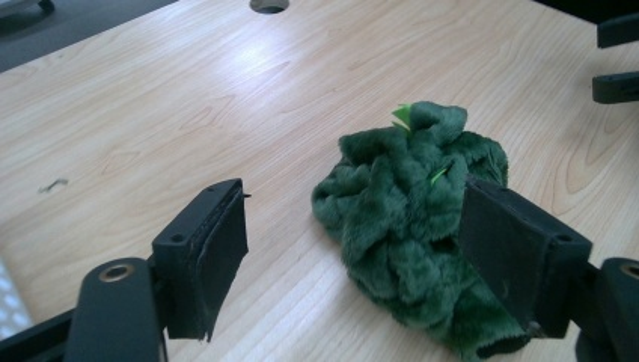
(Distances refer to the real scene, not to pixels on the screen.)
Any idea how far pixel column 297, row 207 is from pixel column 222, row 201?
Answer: approx. 6.1 in
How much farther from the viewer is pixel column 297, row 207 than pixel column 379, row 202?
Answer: approx. 3.5 in
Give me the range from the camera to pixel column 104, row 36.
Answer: approx. 14.0 in
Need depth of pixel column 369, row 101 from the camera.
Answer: approx. 12.0 in
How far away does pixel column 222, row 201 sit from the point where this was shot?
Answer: approx. 3.4 in
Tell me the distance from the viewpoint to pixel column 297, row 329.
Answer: approx. 7.7 in
